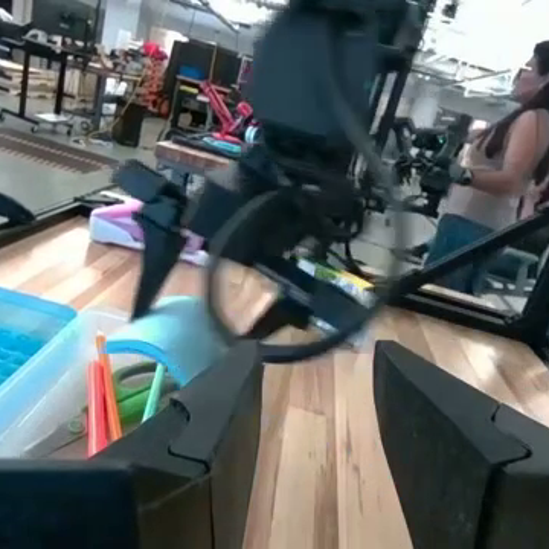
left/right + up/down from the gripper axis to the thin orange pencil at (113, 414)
Left 0.122m / down 0.141m
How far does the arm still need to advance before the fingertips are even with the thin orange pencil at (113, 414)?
Roughly 0.180m
